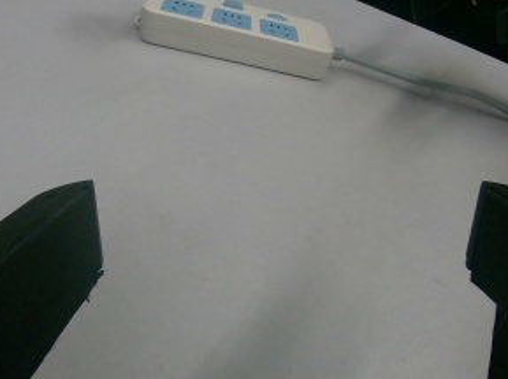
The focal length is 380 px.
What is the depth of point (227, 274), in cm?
17.8
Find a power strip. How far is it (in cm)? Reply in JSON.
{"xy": [192, 21], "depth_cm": 30.5}
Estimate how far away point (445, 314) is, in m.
0.191
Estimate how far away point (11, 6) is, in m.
0.310
